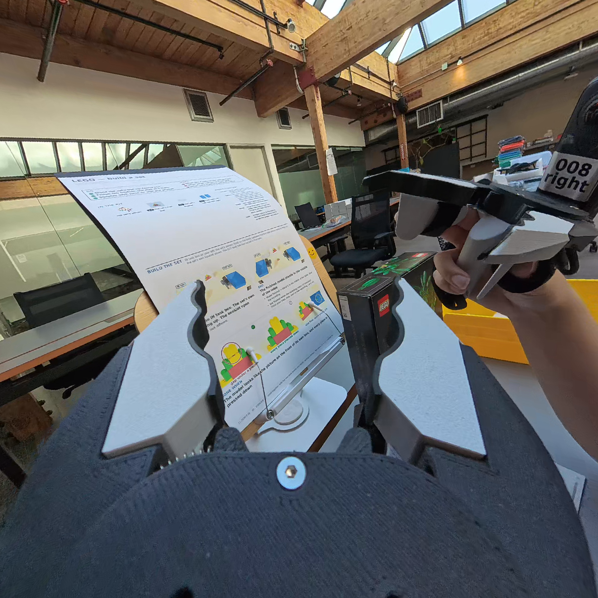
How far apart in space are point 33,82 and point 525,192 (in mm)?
4477

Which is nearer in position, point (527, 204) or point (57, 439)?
point (57, 439)

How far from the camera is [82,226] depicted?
307.8 cm

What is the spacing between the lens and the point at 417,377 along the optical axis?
0.074 m

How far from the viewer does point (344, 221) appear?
3038 millimetres

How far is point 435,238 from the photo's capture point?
4.330 meters

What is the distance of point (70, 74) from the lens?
2.886m

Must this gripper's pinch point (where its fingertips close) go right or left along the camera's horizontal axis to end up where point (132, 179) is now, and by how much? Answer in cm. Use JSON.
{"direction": "left", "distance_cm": 25.3}

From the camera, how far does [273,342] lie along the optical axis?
0.390 meters

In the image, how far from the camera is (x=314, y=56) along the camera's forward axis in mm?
3977

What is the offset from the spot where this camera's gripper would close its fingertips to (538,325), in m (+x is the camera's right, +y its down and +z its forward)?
(0.237, 0.040, 0.094)

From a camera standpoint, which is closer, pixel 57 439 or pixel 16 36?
pixel 57 439

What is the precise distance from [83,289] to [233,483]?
2.512 meters

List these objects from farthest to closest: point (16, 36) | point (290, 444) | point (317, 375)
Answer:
point (16, 36) → point (317, 375) → point (290, 444)

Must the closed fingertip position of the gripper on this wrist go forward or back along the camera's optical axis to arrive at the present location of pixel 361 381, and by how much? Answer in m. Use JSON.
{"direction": "forward", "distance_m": 0.250}

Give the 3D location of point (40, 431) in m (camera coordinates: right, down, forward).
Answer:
(-1.905, 0.975, 1.850)

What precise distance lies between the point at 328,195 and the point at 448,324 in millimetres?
4767

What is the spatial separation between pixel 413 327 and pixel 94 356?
158.4cm

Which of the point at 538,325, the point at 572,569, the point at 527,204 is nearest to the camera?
the point at 572,569

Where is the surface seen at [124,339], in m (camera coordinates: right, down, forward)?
(-0.928, 0.216, 1.332)

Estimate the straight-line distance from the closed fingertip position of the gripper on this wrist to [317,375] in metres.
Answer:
0.500

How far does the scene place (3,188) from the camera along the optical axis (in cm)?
260.4

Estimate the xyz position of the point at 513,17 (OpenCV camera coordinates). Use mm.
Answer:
(4114, -5393, 4813)

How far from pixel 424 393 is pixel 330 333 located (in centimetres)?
39.7

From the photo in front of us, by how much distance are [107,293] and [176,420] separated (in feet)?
13.501

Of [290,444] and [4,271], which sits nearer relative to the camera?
[290,444]

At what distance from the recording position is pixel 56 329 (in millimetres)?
1409
